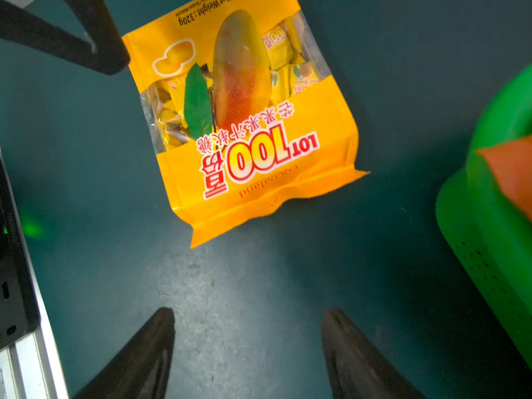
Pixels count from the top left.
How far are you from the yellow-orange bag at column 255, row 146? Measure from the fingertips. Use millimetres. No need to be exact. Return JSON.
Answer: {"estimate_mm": 103}
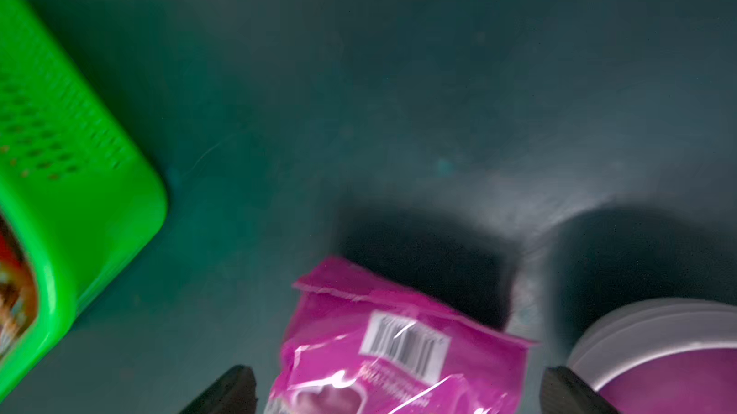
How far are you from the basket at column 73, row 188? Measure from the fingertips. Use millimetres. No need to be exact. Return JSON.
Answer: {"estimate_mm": 201}
